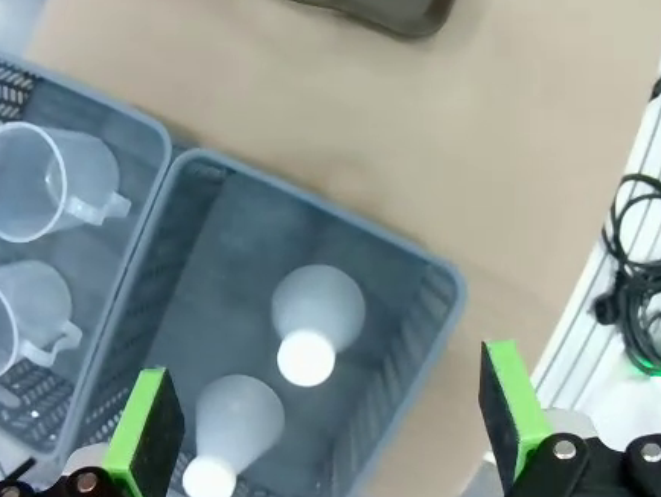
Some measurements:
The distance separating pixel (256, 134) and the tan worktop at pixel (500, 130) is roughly 9 in.
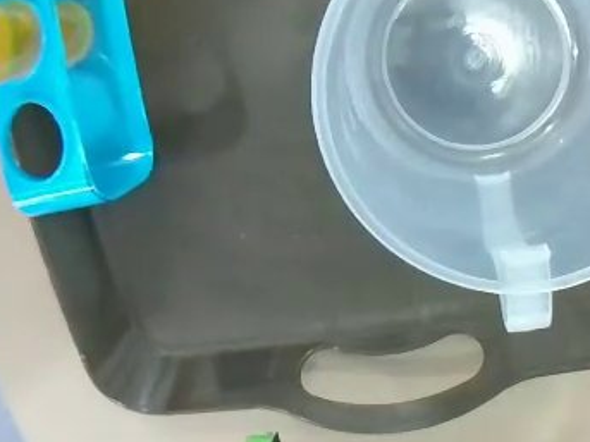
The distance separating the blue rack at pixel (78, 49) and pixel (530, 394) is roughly 10 in.
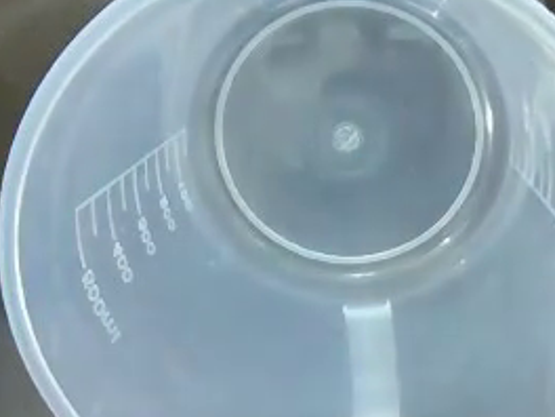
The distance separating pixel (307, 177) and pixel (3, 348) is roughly 5 in.
